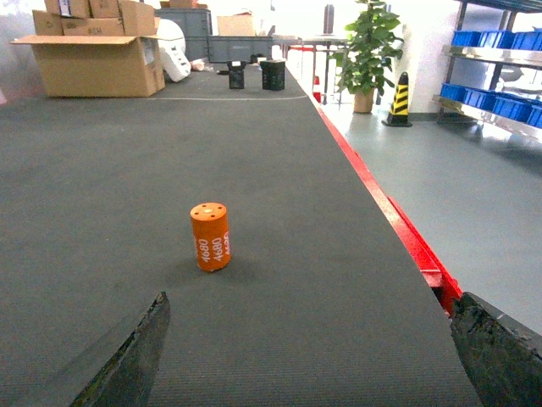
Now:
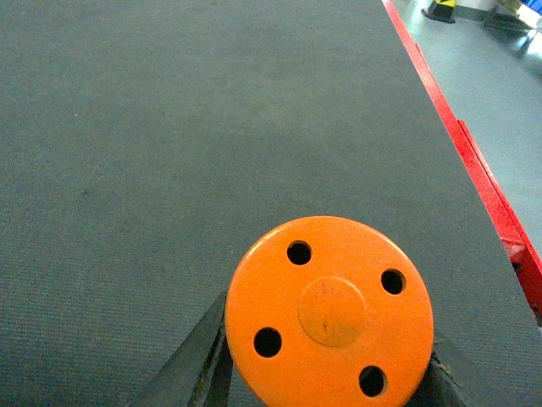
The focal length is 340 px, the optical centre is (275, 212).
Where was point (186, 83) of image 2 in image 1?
[182, 207]
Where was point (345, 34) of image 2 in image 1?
[298, 154]
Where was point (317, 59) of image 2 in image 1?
[277, 175]
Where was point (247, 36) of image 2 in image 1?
[225, 169]
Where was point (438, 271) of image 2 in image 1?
[371, 298]
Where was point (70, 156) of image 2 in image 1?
[105, 265]
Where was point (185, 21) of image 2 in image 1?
[179, 167]
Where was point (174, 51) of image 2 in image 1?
[172, 188]
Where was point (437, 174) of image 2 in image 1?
[370, 235]
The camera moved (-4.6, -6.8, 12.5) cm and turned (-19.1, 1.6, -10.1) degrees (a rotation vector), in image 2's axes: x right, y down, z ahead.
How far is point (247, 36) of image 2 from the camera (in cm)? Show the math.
In image 1: (225, 169)
Lens distortion: small
With the camera's turn undone = (225, 169) rotated by (19.1, -1.6, 10.1) degrees = (229, 34)
Parallax in x = 229 - 247 = -18 px
Pixels from centre = 229 - 275 = -46 px
Depth = (focal length * move right - pixels from centre * move ahead) / parallax = (340 * (-4.6) - (-46) * 12.5) / (-18) = (-1564 - (-575)) / (-18) = -989 / (-18) = 54.9 cm
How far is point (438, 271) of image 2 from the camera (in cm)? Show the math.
In image 1: (371, 298)
Lens distortion: small
With the camera's turn undone = (371, 298) rotated by (19.1, -1.6, 10.1) degrees = (352, 197)
Parallax in x = 352 - 438 = -86 px
Pixels from centre = 352 - 275 = 77 px
Depth = (focal length * move right - pixels from centre * move ahead) / parallax = (340 * (-4.6) - 77 * 12.5) / (-86) = (-1564 - 962.5) / (-86) = -2526.5 / (-86) = 29.4 cm
